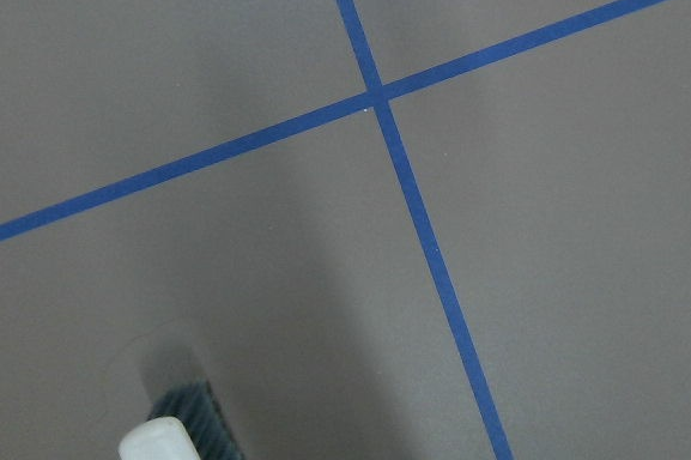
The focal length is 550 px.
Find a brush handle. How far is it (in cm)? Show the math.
Position in the image: (161, 439)
Opposite edges: (122, 438), (189, 438)
Span in pixels = 189 - 122 = 67 px
Actual span: about 3.6 cm
Distance from the camera = focal length * actual span / span in pixels = 550 * 3.6 / 67 = 29.6 cm
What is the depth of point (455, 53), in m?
0.34
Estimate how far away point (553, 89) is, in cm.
33.8
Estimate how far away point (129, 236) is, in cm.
35.0
